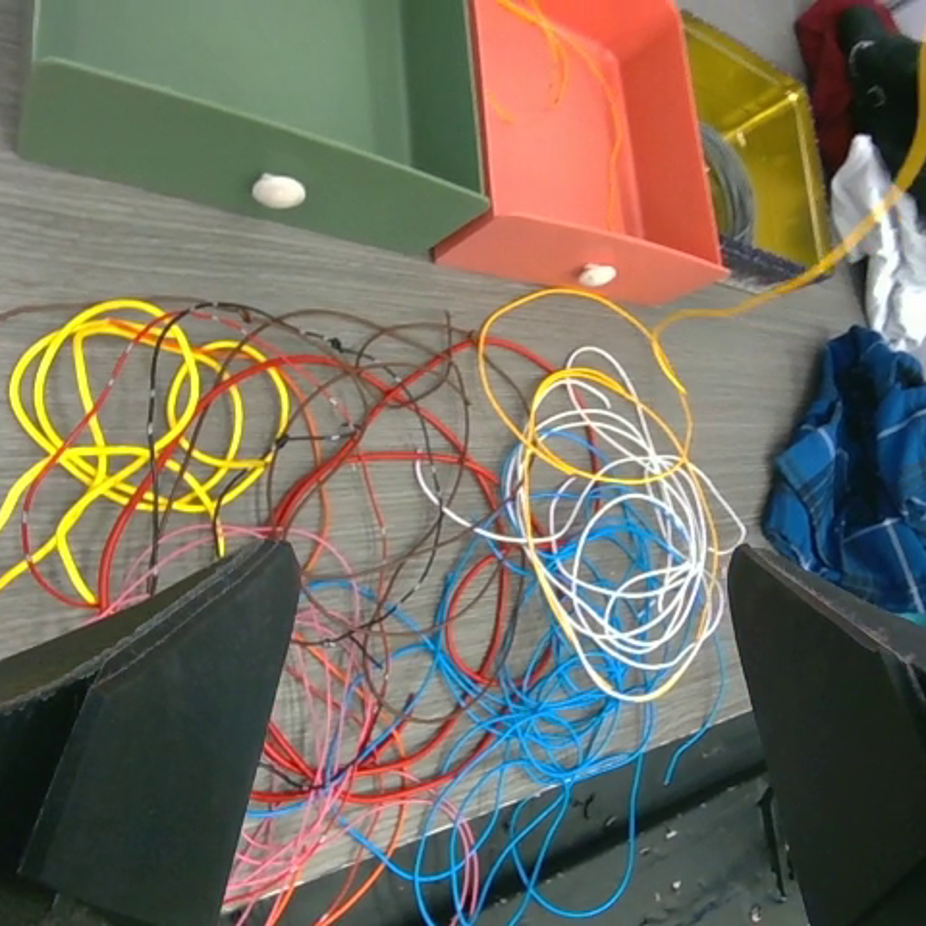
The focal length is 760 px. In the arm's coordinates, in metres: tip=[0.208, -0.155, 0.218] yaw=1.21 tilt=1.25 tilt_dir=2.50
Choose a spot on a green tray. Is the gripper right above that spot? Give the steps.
Green tray: at (176, 97)
Where the gripper would land: (191, 622)
Error right in the image ~ -0.048 m
Error up in the image ~ 0.174 m
Image right, in the arm's axes = (cos(yaw), sin(yaw)) = (cos(1.21), sin(1.21)) = (0.353, 0.936)
Image up, in the arm's axes = (-sin(yaw), cos(yaw)) = (-0.936, 0.353)
Move = error right * image right + error up * image up = -0.048 * (0.353, 0.936) + 0.174 * (-0.936, 0.353) = (-0.180, 0.016) m
Goal = tip + move = (0.208, -0.155) + (-0.180, 0.016) = (0.028, -0.139) m
Length of the move = sqrt((-0.180)**2 + 0.016**2) = 0.181 m
Lined up (within 0.02 m)? 0.181 >= 0.02, so no
